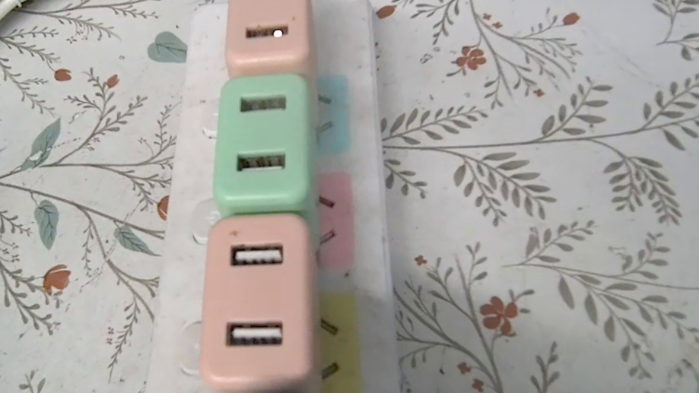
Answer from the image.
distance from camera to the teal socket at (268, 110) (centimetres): 14.0
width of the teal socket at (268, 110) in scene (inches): 1.0
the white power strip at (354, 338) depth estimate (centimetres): 15.7
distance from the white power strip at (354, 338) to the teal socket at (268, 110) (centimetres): 6.9
